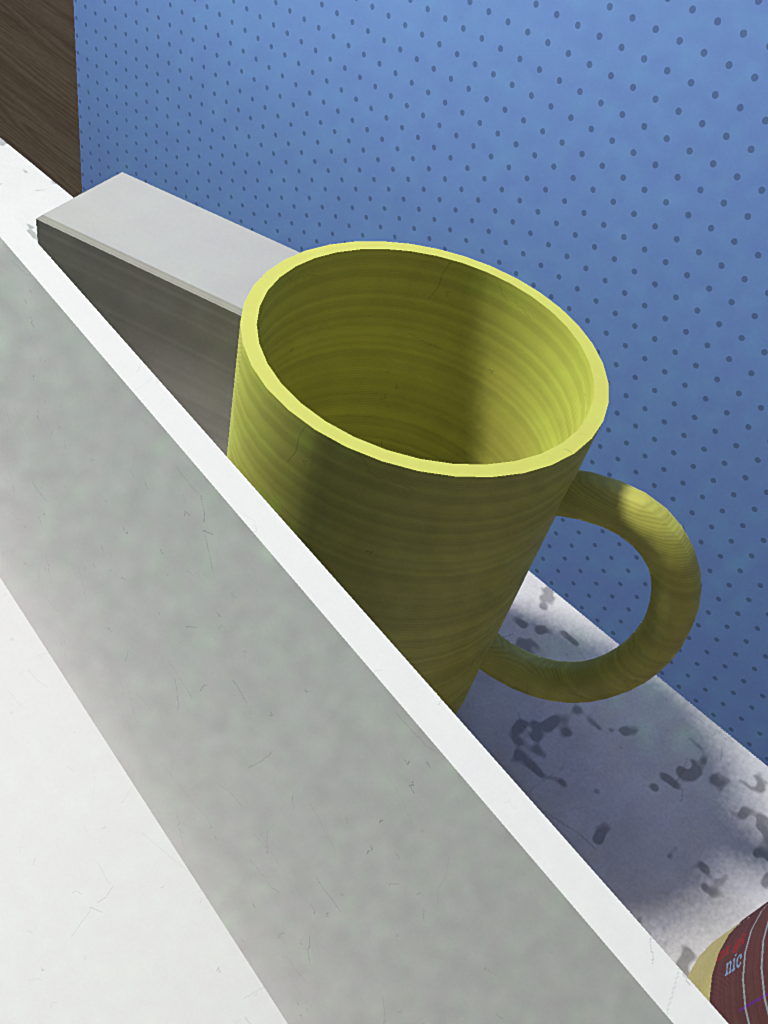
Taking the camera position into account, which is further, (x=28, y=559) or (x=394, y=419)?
(x=394, y=419)

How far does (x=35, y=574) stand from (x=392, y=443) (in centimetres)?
9.4

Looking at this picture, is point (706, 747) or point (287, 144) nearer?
point (706, 747)

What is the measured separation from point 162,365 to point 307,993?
0.577ft

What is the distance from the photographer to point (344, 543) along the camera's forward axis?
16.6 cm

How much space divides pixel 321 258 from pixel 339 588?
105 mm

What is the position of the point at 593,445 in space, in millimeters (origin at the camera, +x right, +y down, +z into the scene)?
(94, -30, 403)

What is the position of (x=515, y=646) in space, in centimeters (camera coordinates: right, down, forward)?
(3.3, 3.3, 22.3)

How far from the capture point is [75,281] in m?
0.26

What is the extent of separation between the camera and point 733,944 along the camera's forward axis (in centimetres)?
18.8

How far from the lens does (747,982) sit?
174 millimetres

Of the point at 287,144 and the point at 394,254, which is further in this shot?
the point at 287,144

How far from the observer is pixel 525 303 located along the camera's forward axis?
19.7cm

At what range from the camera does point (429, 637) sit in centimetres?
18.6

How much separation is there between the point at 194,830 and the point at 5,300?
0.349 ft

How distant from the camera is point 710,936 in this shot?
0.21 m

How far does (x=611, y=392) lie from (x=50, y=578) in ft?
0.86

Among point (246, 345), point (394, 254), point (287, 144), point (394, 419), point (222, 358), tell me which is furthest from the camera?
point (287, 144)

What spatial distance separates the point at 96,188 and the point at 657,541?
0.644 ft

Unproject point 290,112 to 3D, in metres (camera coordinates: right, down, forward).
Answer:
(-0.046, -0.198, 0.444)

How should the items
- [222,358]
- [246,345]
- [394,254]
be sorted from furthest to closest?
[222,358], [394,254], [246,345]

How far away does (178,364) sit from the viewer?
0.26 meters

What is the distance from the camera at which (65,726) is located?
21.2cm
